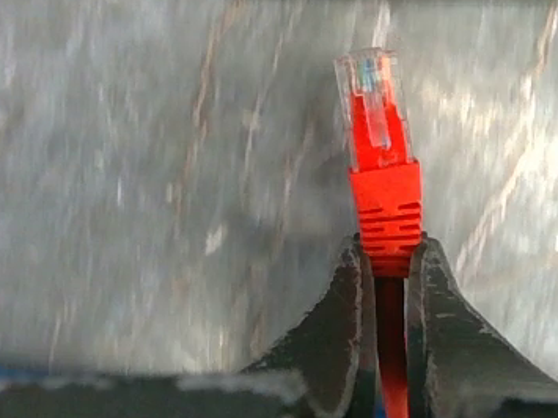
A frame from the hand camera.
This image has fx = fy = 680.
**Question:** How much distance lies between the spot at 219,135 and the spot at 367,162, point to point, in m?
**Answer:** ~0.039 meters.

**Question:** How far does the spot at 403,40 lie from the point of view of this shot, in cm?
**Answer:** ~14.8 centimeters.

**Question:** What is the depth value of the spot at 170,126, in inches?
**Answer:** ~6.0 inches.

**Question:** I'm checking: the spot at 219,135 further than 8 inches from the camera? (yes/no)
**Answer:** No.

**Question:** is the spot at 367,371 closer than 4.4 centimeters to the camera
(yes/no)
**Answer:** No.

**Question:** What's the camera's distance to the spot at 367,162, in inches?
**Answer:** ~5.0 inches.

